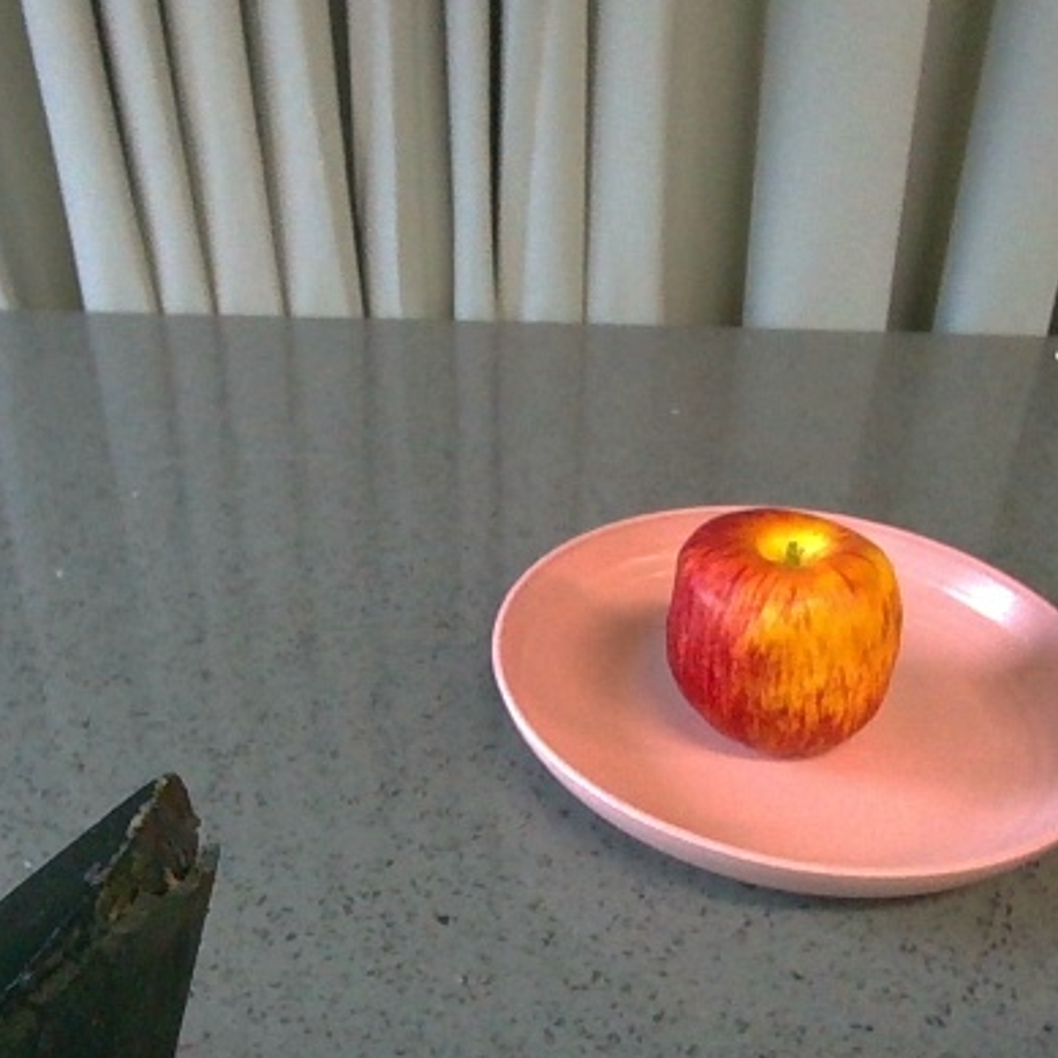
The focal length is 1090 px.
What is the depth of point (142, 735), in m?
0.342
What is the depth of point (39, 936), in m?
0.076
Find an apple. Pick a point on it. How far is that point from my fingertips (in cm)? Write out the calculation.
Where the fingertips would meet: at (629, 791), depth ≈ 10.2 cm
Apple: at (787, 613), depth ≈ 29.7 cm
Ahead = object depth - fingertip depth = 29.7 - 10.2 = 19.5 cm
Right of the fingertips ≈ 6.0 cm
Down from the fingertips ≈ -0.7 cm
Total distance = sqrt(ahead^2 + right^2 + down^2) = sqrt(19.5^2 + 6.0^2 + (-0.7)^2) = 20.4 cm
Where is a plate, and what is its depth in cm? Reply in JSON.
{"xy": [991, 752], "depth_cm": 33.1}
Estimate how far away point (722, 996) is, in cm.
26.0
